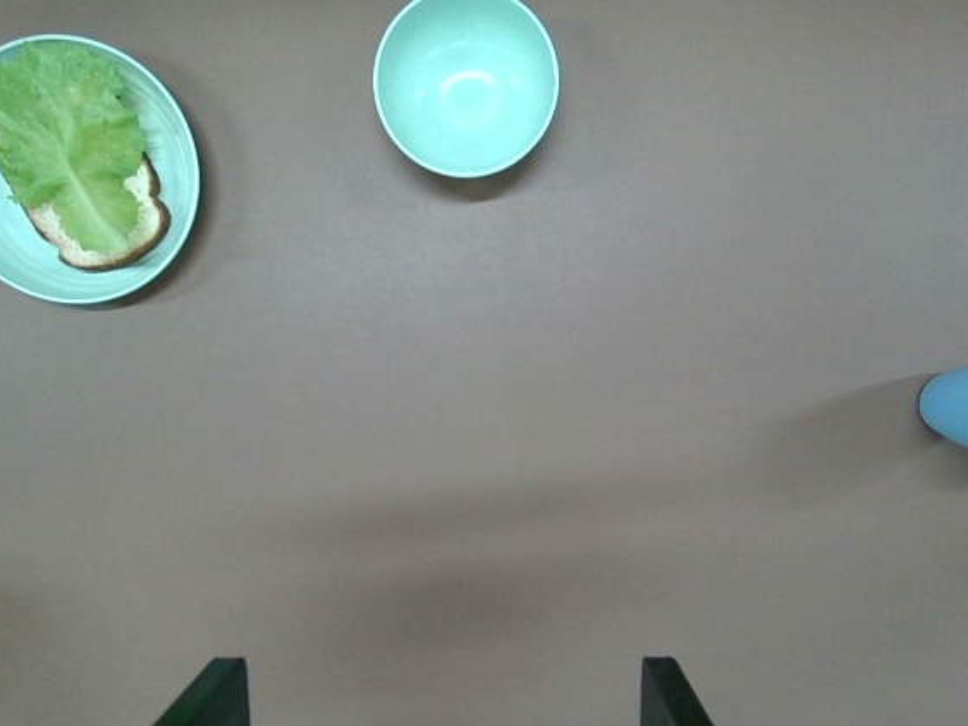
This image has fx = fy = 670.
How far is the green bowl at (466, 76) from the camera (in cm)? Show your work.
Real size ≈ 13.7 cm
Edge pixels: (373, 88), (557, 88)
Size in pixels = 557 - 373 = 184 px
Distance from the camera = focal length × real size / size in pixels = 670 × 13.7 / 184 = 49.9 cm
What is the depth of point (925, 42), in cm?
53.8
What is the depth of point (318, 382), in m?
0.559
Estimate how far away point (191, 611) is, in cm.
57.9
